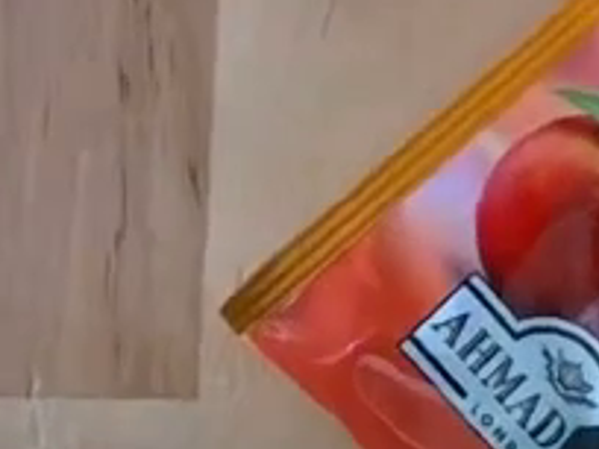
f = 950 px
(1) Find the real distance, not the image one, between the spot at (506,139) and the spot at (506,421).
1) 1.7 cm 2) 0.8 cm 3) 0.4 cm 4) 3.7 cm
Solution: 4)
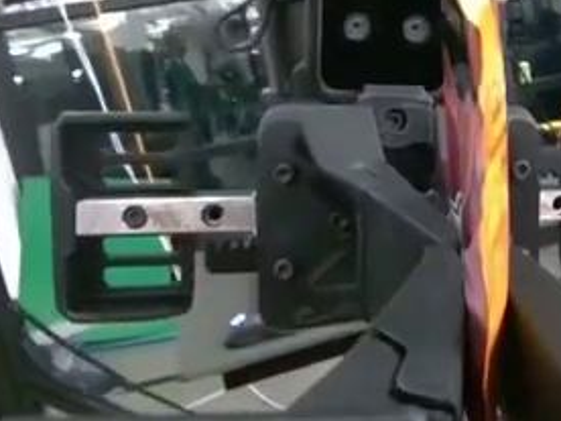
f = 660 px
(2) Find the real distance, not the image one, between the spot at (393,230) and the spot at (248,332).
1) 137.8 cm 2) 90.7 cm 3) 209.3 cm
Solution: 2)
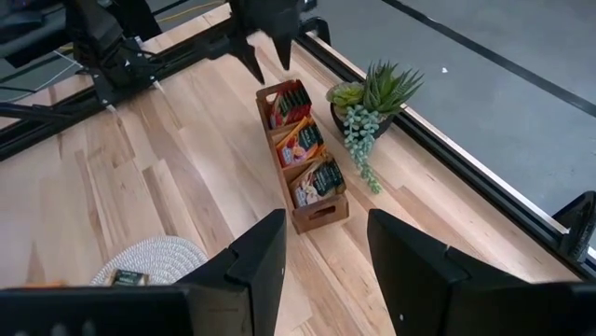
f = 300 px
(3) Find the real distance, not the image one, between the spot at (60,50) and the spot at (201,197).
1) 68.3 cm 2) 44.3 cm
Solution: 1)
